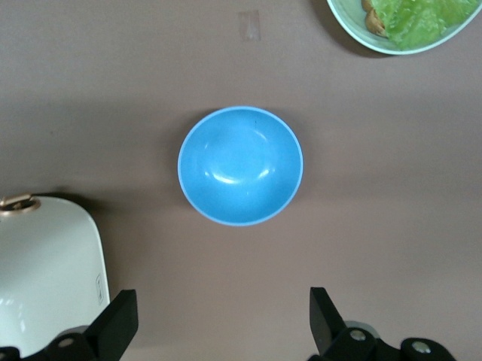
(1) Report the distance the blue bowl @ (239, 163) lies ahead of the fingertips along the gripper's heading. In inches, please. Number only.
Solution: 7.7
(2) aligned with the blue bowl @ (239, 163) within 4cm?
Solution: nope
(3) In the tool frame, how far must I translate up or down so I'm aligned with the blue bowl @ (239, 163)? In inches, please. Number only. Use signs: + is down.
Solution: -2.7
